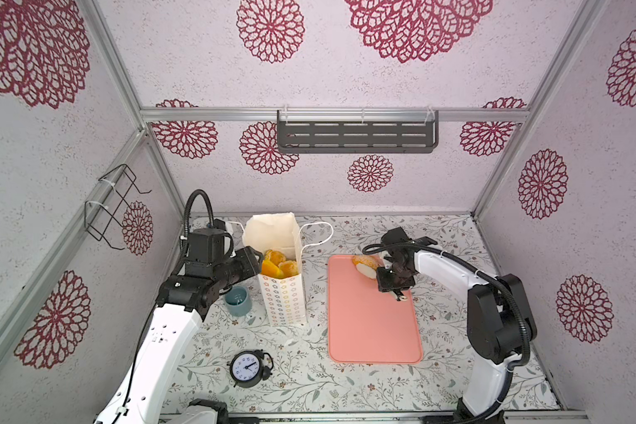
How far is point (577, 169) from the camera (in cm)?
81.2
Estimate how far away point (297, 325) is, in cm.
93.6
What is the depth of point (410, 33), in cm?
80.2
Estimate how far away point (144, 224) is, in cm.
101.3
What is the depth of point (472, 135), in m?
1.03
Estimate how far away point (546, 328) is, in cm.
90.7
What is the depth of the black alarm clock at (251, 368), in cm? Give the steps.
Real size: about 9.9 cm
Endpoints: (246, 350), (256, 387)
Size in the image = sqrt((256 - 246)^2 + (387 - 350)^2) = 38 px
Focal length: about 310 px
Distance from the camera = focal length * real size / size in the image = 310 * 9.9 / 38 = 80.8 cm
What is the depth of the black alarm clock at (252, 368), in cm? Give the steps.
Real size: about 12.1 cm
Endpoints: (229, 375), (274, 362)
Size in the image = sqrt((274 - 229)^2 + (375 - 362)^2) = 47 px
Distance from the camera = focal length * real size / size in the image = 310 * 12.1 / 47 = 79.8 cm
